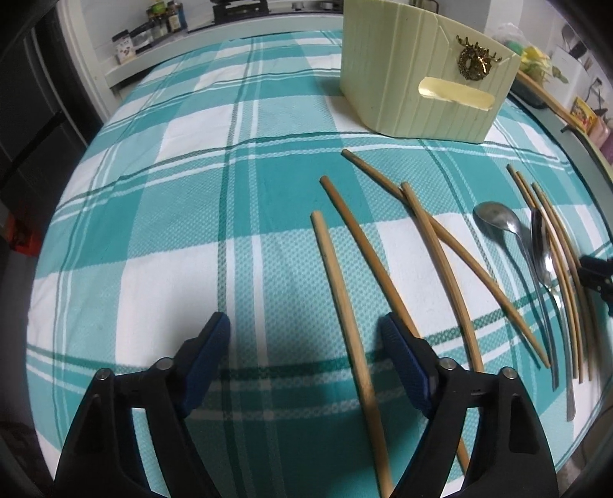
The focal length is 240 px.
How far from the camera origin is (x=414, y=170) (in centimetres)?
16.4

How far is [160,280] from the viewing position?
0.419 feet

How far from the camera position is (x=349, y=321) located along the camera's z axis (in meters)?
0.11

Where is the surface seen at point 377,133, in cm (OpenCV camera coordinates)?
(6.5, -10.7, 18.5)

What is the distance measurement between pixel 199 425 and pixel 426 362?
113 mm

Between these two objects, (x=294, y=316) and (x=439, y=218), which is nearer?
(x=294, y=316)

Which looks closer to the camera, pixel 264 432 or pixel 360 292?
pixel 264 432

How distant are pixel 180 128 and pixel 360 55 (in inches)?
7.58

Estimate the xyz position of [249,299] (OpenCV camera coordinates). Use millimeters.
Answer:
(-29, 24, 122)

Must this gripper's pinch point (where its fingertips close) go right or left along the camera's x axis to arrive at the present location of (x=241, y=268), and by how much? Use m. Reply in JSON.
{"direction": "left", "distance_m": 0.035}

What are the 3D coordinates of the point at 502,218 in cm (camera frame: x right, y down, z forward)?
(14.5, -2.6, 12.7)

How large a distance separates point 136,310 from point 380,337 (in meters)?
0.14

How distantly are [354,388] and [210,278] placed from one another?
9.7 cm

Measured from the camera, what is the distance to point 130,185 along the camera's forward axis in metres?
0.17

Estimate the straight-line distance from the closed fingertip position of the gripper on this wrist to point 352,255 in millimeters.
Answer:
44

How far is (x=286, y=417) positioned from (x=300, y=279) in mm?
73

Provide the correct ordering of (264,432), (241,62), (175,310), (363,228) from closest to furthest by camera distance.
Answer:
(264,432)
(175,310)
(363,228)
(241,62)

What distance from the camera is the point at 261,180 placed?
0.16 meters

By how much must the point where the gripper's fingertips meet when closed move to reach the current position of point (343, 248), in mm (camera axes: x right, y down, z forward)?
(23, -38, 4)

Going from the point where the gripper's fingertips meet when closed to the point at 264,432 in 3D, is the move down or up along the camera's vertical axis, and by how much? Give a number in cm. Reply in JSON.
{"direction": "down", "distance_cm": 5.3}

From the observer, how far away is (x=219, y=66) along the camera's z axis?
0.963 ft

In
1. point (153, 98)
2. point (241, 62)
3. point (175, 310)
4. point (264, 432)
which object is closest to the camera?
point (264, 432)

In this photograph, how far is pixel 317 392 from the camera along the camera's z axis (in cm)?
10.0

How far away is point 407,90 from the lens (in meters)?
0.14

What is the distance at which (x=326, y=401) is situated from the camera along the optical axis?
0.322ft

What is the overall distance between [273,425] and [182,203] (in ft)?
0.50

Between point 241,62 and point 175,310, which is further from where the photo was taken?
point 241,62
